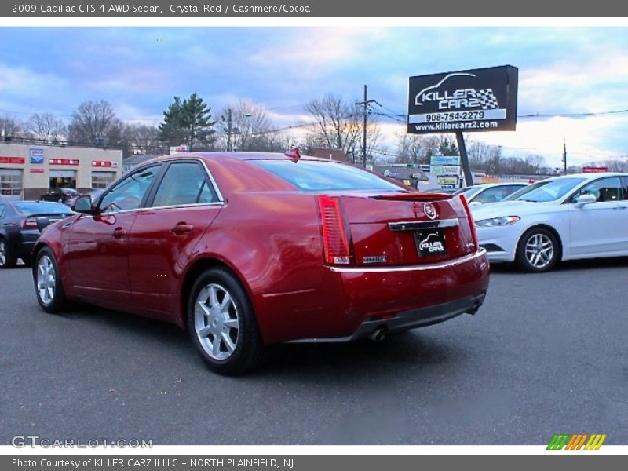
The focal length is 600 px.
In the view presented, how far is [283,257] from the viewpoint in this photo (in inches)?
149

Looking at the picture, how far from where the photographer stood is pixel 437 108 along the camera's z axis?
26375 millimetres

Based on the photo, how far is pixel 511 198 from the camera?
991 centimetres

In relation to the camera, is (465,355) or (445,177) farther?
(445,177)

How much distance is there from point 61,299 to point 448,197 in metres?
4.01

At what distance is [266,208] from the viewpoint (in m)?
3.98

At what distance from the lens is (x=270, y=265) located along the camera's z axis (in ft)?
12.5

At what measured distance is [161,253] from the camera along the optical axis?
4.57 metres

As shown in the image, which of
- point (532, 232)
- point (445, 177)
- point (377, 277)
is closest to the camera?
point (377, 277)

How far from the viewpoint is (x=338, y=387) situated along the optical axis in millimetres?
3971

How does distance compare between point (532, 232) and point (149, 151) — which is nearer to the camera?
point (532, 232)

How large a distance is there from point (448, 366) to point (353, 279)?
4.04 feet

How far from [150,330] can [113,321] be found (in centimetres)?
57

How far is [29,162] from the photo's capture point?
53438mm

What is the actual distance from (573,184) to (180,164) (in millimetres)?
6583

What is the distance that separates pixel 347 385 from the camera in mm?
4012

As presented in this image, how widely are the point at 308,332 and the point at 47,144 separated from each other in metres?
59.3

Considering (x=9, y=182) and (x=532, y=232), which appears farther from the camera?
(x=9, y=182)

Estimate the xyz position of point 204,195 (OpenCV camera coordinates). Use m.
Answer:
(-0.81, -0.30, 4.47)

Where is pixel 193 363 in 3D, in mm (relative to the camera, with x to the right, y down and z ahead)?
(-897, 955, 4492)

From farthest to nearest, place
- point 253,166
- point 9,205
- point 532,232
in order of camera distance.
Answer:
point 9,205, point 532,232, point 253,166

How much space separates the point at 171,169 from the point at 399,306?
2.28 meters

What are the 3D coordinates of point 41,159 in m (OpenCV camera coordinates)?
(-24.39, -6.77, 53.97)
